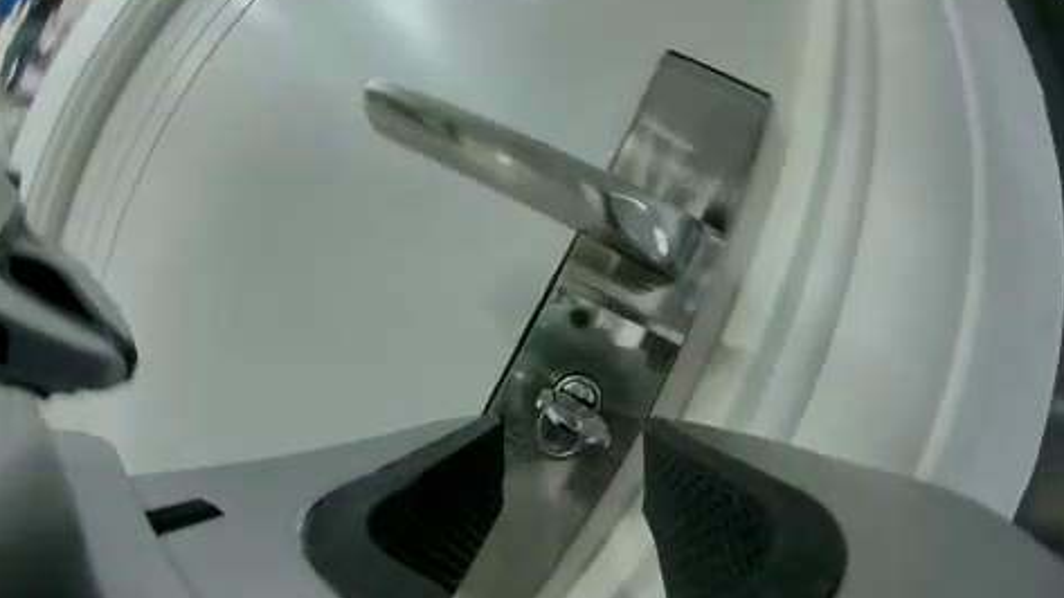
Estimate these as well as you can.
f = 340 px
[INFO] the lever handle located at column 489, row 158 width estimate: 2cm
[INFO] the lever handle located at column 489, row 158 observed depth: 10cm
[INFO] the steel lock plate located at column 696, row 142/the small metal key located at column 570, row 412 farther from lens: the steel lock plate
